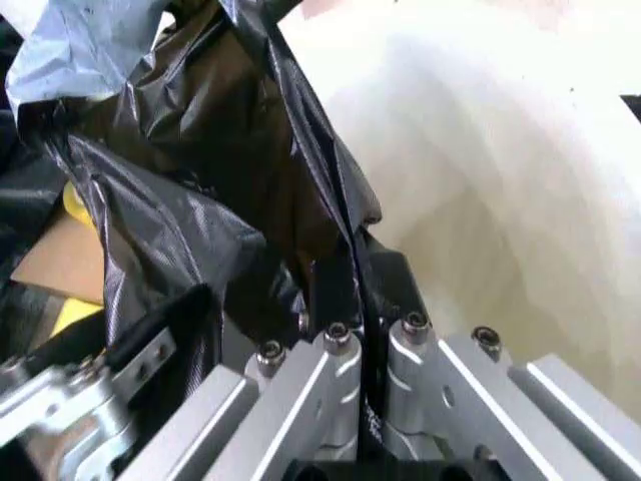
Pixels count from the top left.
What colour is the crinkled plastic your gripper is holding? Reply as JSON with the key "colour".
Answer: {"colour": "black"}
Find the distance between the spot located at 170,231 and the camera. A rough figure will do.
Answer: 7 inches
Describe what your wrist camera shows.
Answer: Your metal gripper is pinching a crinkled black plastic sheet or bag beside a pale surface, with some brown and yellow items and part of another metal mechanism at the left.
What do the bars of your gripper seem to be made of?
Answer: They seem to be made of silvery metal.
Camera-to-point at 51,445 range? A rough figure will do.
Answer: 4 inches
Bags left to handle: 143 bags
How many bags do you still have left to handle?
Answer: There are 143 bags left to handle.
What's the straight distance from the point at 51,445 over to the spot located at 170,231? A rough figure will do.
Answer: 3 inches
